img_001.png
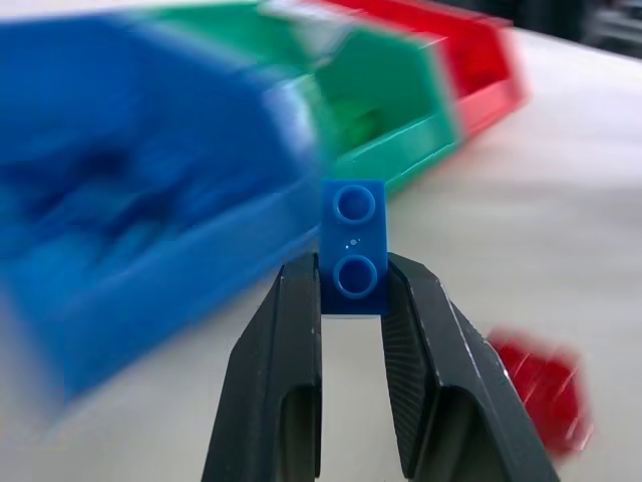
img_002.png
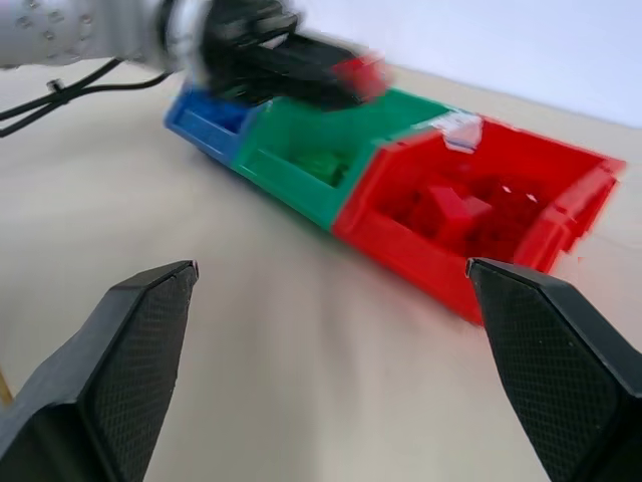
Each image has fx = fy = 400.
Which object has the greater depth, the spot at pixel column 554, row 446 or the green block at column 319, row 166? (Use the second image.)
That's the green block at column 319, row 166.
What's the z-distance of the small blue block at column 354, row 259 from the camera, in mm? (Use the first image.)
It's 88 millimetres away.
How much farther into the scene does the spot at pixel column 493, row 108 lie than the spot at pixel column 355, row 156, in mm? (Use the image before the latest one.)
That's about 112 millimetres.
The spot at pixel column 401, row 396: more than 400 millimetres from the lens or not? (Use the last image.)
nope
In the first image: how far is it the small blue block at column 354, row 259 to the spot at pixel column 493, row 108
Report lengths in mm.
Approximately 265 millimetres.
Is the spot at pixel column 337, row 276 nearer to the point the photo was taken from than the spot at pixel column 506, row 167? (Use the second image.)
yep
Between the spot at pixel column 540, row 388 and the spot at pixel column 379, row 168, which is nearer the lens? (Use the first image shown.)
The spot at pixel column 540, row 388, by the look of it.
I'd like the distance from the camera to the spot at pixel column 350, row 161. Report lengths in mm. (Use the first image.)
Depth: 183 millimetres.
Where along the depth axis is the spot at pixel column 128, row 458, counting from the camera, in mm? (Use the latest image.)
Depth: 64 millimetres.
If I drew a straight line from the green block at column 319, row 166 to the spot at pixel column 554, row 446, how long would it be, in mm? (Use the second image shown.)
My estimate is 283 millimetres.
